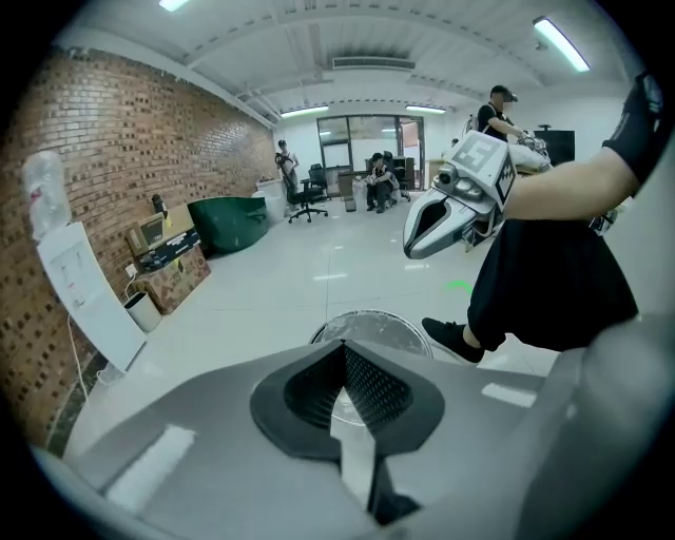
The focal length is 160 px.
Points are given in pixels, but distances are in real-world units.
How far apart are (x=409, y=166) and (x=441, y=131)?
7.040 ft

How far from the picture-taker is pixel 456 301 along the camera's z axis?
2.399 feet

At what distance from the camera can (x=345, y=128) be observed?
151.32 inches

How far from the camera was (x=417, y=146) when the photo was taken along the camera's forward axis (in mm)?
4161

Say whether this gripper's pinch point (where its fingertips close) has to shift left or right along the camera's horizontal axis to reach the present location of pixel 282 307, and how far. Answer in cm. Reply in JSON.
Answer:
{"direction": "left", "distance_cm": 33.2}

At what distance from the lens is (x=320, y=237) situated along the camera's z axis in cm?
173.3

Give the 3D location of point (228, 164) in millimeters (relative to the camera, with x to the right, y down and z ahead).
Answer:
(-1852, -1685, 2051)

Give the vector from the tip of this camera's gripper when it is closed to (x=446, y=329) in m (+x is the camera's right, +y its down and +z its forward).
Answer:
(0.397, 0.191, 0.410)

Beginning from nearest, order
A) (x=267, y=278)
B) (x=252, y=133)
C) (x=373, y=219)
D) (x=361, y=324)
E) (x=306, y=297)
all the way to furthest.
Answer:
(x=361, y=324) < (x=306, y=297) < (x=267, y=278) < (x=373, y=219) < (x=252, y=133)

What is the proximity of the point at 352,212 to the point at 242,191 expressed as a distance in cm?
206.2

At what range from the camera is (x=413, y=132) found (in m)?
3.915

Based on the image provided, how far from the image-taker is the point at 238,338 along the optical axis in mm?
665

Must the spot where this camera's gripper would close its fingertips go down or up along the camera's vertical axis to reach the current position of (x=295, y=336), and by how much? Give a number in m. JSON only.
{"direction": "down", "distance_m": 0.266}

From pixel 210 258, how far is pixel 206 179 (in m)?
1.105

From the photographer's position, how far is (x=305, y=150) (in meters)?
4.082

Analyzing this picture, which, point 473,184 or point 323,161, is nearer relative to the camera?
point 473,184

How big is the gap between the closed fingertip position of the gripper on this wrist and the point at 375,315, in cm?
27.4

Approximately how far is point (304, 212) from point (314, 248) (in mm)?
1330

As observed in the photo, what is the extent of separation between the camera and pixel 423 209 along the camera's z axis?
21.9 centimetres

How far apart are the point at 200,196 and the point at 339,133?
4225 mm

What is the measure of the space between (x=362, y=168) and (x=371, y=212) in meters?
2.827

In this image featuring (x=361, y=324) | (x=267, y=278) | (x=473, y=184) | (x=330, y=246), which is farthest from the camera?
(x=330, y=246)

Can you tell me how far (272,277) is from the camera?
44.13 inches

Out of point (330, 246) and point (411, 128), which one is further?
point (411, 128)

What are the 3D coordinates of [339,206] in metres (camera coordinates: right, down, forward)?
(-0.029, -1.309, 3.374)

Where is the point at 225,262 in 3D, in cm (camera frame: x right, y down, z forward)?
(-122.9, -3.8, 148.8)

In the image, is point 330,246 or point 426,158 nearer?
point 330,246
